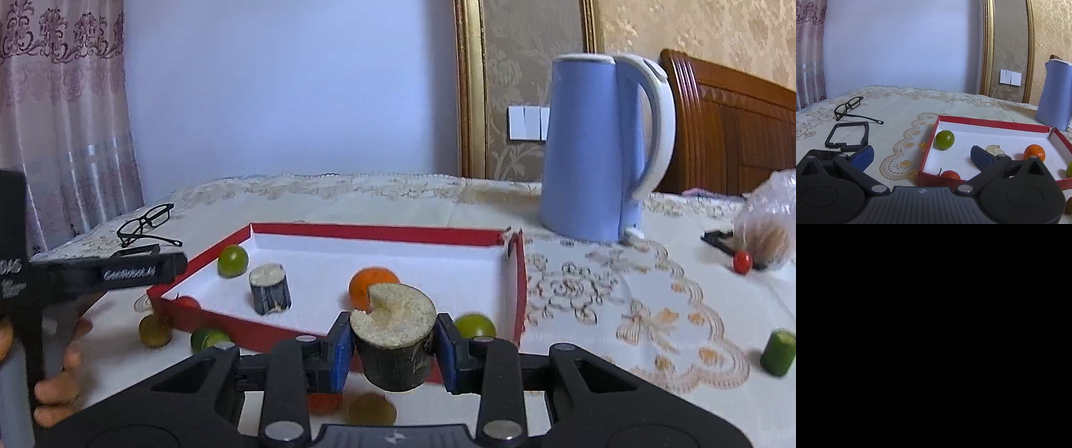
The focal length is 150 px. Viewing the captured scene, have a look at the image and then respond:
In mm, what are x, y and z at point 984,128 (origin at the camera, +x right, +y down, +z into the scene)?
(115, 37, 323)

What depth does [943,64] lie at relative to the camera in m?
0.950

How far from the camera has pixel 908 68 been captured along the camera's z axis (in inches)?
37.66

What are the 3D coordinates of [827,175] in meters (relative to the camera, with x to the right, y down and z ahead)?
(-0.057, 0.035, 0.058)

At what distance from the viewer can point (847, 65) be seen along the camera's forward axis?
93.9cm

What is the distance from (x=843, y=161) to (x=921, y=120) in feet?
0.995

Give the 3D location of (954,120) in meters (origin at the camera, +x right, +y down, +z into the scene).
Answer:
(0.047, 0.021, 0.330)

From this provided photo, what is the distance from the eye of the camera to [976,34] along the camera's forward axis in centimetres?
88.0

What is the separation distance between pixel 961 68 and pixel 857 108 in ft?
2.429

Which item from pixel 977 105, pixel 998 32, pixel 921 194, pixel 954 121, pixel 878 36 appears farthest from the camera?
pixel 878 36

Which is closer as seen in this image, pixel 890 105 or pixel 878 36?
pixel 890 105

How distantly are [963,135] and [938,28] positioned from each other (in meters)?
0.822

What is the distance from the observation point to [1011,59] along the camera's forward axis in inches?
33.11

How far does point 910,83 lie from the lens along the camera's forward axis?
3.252ft

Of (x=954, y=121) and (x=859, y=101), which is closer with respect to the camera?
(x=954, y=121)

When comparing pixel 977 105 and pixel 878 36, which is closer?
pixel 977 105

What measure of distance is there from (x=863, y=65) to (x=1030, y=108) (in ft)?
3.528

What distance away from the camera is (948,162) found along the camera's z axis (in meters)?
0.229

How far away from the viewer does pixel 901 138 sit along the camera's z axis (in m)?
0.291

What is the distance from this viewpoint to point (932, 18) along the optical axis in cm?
84.5

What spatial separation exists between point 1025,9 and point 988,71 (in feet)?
1.973

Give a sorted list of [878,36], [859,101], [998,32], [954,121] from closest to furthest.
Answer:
[954,121]
[859,101]
[998,32]
[878,36]

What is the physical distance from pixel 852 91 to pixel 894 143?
49.4 centimetres
